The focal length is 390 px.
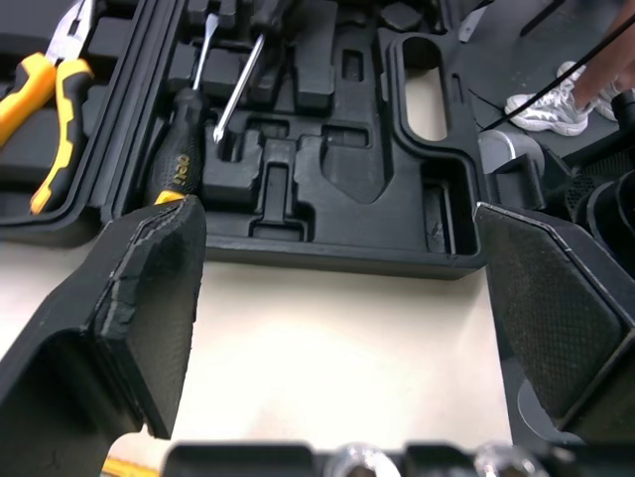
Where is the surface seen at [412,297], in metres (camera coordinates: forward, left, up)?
(0.202, -0.049, -0.031)

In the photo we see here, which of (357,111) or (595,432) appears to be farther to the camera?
(357,111)

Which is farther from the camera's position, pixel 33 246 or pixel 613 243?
pixel 613 243

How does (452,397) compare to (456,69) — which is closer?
(452,397)

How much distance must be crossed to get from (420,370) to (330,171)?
113 mm

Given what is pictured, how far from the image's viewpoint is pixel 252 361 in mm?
177

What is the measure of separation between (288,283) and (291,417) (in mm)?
63

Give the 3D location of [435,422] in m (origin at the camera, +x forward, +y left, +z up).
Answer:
(0.172, -0.053, -0.083)

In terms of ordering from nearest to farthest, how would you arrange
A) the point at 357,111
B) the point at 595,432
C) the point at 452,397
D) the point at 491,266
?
the point at 595,432, the point at 491,266, the point at 452,397, the point at 357,111

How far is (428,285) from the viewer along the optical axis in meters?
0.206

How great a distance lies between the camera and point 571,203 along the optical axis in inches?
12.99

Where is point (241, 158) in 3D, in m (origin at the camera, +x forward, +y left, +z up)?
(0.207, 0.040, 0.042)

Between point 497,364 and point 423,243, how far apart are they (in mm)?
70

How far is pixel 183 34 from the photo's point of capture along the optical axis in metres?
0.241

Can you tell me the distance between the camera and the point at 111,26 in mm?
232

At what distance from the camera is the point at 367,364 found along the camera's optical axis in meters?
0.182

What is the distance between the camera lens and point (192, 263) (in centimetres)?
8.6

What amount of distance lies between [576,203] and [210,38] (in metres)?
0.314

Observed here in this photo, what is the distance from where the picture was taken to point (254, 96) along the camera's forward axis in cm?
22.7

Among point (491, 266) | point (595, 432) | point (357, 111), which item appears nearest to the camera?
point (595, 432)

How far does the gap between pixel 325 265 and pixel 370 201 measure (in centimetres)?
4.7

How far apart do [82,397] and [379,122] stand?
0.215m

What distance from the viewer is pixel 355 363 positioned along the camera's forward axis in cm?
18.2
